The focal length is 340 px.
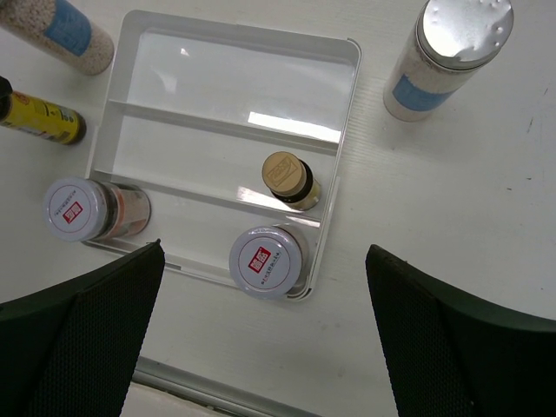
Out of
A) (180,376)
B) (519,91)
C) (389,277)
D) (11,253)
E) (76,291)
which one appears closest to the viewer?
(76,291)

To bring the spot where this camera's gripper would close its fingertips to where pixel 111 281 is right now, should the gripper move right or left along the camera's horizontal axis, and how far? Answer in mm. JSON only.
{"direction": "left", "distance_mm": 45}

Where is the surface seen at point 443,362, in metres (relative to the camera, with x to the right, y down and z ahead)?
(0.039, 0.035, 0.080)

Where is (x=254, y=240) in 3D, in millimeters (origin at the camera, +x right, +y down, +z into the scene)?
(-19, 22, 286)

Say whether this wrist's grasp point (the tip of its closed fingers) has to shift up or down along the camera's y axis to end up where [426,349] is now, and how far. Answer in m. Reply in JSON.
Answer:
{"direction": "down", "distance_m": 0.019}

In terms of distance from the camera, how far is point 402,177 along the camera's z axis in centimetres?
36.9

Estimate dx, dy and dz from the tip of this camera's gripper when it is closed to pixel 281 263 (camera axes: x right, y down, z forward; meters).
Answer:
(0.009, 0.025, 0.132)

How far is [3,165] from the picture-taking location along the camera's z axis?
433mm

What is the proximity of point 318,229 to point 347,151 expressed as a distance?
0.09 metres

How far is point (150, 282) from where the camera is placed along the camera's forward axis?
0.14 meters

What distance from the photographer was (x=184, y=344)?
1.330ft

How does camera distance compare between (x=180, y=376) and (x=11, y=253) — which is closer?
(x=180, y=376)

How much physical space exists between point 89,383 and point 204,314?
0.32m

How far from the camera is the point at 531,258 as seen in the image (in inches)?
13.87

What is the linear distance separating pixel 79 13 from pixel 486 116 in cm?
44.5

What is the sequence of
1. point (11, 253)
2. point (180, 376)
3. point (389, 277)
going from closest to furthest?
point (389, 277)
point (180, 376)
point (11, 253)

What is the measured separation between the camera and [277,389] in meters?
0.39

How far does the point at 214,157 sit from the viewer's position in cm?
39.1

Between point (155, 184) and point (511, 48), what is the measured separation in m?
0.42

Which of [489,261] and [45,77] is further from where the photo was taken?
[45,77]

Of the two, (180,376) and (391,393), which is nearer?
(391,393)

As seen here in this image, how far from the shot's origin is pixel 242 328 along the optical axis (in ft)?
1.30

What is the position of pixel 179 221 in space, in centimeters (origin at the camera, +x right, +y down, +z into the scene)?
(-11.5, 1.0, 39.8)

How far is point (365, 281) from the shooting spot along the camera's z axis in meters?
0.38

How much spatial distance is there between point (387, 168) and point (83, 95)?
37.6 cm

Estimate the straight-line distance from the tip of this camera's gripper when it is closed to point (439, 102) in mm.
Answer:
243

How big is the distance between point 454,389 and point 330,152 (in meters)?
0.32
